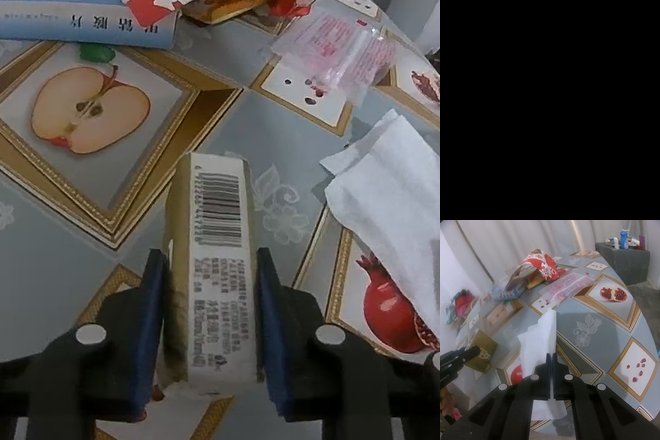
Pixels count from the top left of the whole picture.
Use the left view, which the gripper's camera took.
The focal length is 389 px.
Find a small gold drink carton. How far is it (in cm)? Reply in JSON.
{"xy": [213, 200], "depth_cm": 12.3}
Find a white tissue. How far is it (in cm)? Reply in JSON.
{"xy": [398, 200], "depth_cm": 21.2}
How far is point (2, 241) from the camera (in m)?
0.157
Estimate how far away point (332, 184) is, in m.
0.215
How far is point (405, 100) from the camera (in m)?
0.286
